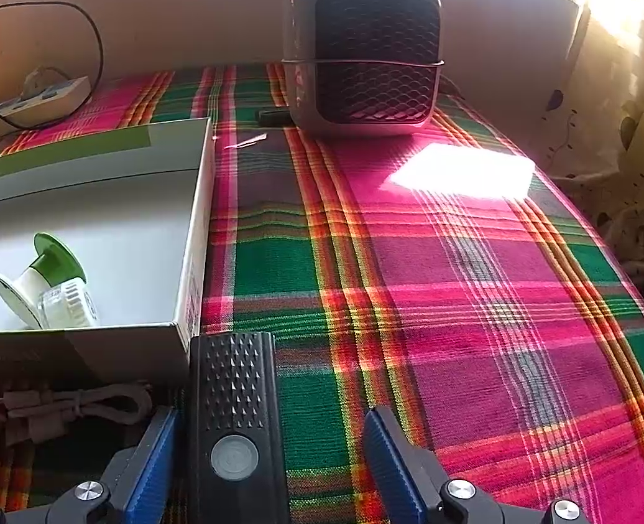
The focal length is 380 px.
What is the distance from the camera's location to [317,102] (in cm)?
24.6

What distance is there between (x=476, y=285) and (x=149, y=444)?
0.158 meters

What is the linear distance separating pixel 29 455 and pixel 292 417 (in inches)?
3.90

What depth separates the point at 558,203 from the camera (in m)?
0.258

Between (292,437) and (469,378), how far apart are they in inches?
2.88

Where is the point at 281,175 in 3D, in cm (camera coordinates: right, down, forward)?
(-2.4, -5.3, 23.1)

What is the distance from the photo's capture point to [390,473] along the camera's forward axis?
8.5cm

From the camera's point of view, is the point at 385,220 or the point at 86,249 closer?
the point at 86,249

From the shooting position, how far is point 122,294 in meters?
0.150

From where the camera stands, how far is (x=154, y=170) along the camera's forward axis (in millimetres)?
216

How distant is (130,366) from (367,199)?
0.157m

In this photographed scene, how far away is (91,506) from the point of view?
0.057 m

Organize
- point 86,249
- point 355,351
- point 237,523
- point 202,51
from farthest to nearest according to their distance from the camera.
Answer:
point 202,51 > point 86,249 > point 355,351 > point 237,523

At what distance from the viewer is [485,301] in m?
0.170

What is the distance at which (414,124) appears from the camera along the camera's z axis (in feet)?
0.905

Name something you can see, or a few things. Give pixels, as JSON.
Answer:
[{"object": "grey mesh-fronted fan", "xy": [363, 63]}, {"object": "bundled pale cable", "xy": [74, 406]}]

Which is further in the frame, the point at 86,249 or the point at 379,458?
the point at 86,249

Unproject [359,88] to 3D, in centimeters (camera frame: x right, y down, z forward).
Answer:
(2.9, -12.0, 24.5)
